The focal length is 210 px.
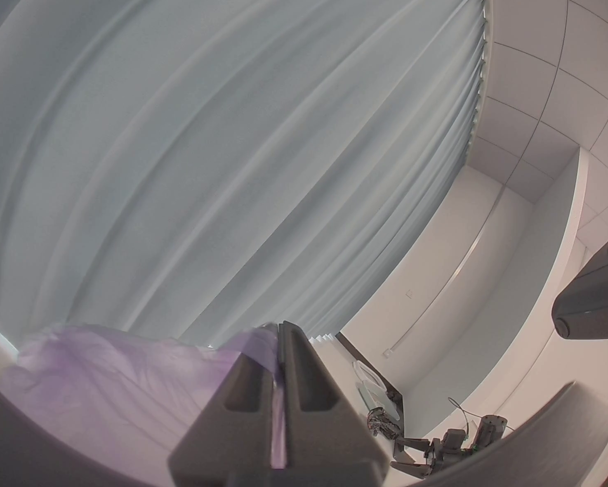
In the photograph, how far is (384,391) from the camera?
1821 millimetres

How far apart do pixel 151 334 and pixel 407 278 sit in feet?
8.113

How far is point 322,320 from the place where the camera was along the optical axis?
1563 millimetres

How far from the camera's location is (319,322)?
1582mm

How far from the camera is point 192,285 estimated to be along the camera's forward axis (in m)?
0.489

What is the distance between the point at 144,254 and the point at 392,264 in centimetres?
222.6

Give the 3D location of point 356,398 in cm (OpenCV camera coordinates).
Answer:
(44.4, 123.4, 151.1)

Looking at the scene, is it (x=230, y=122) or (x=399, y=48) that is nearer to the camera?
(x=230, y=122)

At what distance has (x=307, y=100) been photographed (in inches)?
13.60

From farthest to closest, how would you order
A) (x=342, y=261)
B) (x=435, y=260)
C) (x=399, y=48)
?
(x=435, y=260) > (x=342, y=261) > (x=399, y=48)

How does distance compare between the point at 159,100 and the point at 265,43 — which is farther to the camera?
the point at 265,43

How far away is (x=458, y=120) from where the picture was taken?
1.210 m

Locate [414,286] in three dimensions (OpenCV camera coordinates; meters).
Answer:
(1.258, 0.504, 2.331)

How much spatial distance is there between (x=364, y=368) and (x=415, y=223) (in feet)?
5.171

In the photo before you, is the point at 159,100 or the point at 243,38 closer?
the point at 159,100

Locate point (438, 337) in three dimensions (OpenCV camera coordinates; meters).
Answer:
(1.482, 1.046, 2.093)

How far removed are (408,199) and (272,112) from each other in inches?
44.54

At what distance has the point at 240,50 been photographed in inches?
10.60

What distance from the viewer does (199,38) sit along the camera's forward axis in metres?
0.180

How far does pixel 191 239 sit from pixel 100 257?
0.229 m

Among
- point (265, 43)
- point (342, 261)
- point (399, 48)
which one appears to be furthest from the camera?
point (342, 261)

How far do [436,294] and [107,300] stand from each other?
8.944ft

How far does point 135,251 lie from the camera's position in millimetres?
346
